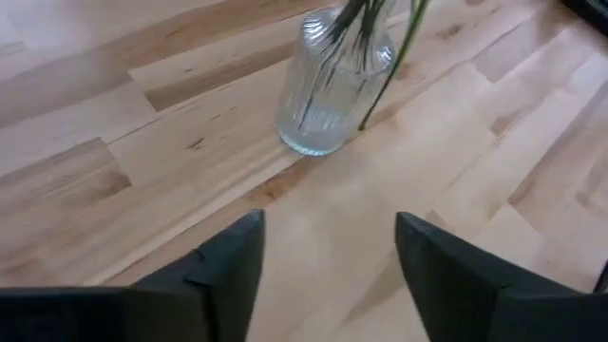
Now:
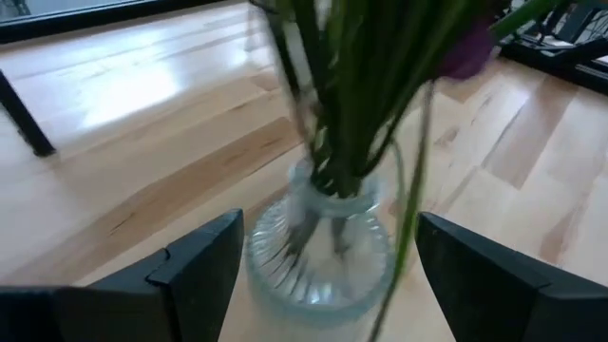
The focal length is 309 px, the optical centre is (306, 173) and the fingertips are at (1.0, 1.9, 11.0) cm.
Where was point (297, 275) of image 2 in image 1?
[337, 51]
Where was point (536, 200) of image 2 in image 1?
[502, 93]
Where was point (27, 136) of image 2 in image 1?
out of view
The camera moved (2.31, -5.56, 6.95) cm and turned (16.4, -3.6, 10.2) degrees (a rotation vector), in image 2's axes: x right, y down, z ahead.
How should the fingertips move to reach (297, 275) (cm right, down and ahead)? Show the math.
In image 1: (337, 51)
Lens distortion: small
Without the rotation = (337, 51) rotated by (-16.4, 3.6, -10.2) degrees = (341, 139)
Disparity in y = 139 - 275 = -136 px
Pixels from centre = 139 - 173 = -34 px
Depth = (focal length * move down - pixels from centre * move ahead) / disparity = (309 * (-5.56) - (-34) * 6.95) / (-136) = (-1718.04 - (-236.3)) / (-136) = -1481.74 / (-136) = 10.9 cm
Right of the camera = (x - centre x) * depth / focal length = (297 - 306) * 10.9 / 309 = -0.3 cm
Down from the camera = (y - centre y) * depth / focal length = (275 - 173) * 10.9 / 309 = 3.6 cm
From the fingertips = (right, down, depth) - fingertips = (-0.3, 3.6, 10.9) - (1.0, 1.9, 11.0) = (-1.3, 1.7, -0.1) cm
Would the fingertips close on that exact spot? maybe
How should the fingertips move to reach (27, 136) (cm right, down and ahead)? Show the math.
In image 1: out of view, so can't triangulate
Depth ~ 23.8 cm
Right of the camera ~ -21.8 cm
Down from the camera ~ -2.9 cm
From the fingertips = (right, down, depth) - fingertips = (-21.8, -2.9, 23.8) - (1.0, 1.9, 11.0) = (-22.8, -4.8, 12.8) cm
Would the fingertips close on that exact spot? no
